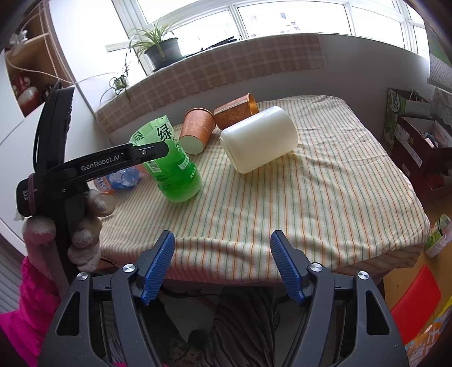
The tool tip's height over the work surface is 5.7 cm.
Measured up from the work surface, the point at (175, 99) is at 6.4 cm.
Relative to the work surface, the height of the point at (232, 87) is 4.2 cm.
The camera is 16.9 cm above the work surface.
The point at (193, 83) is 9.5 cm above the work surface.
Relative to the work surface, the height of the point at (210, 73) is 10.9 cm.
